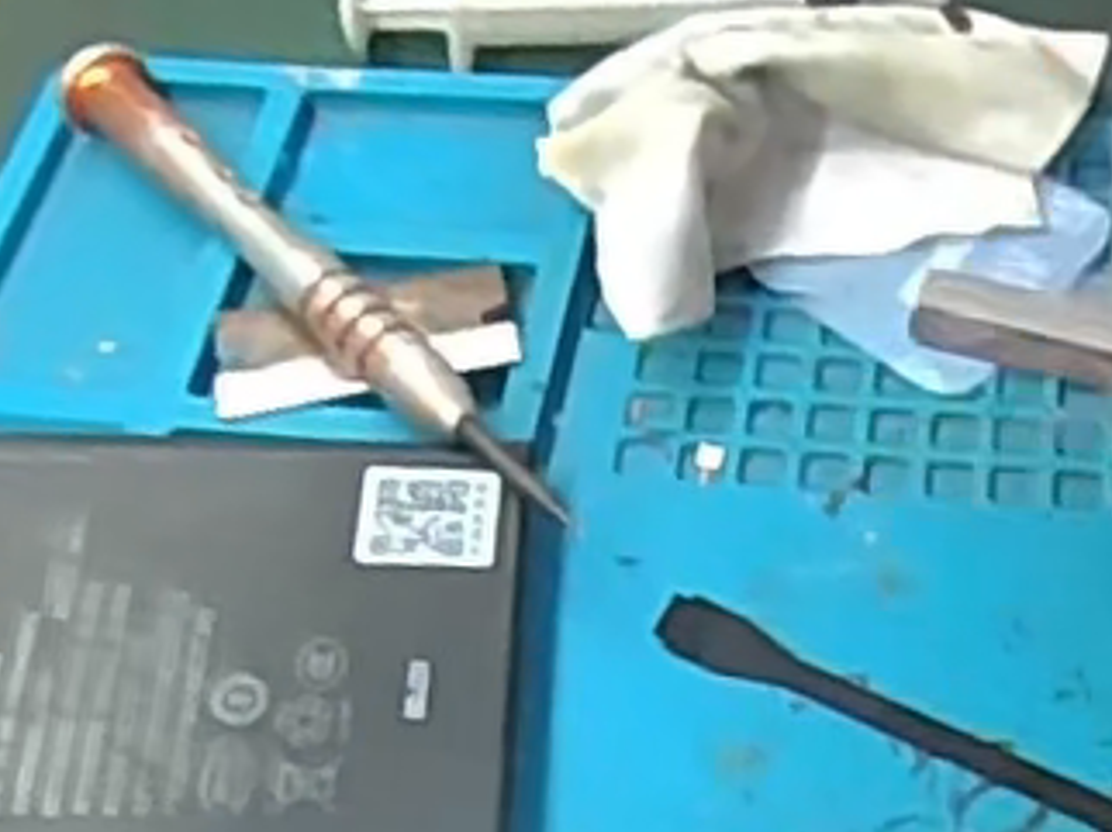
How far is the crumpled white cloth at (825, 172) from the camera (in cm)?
27.8
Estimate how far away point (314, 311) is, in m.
0.26
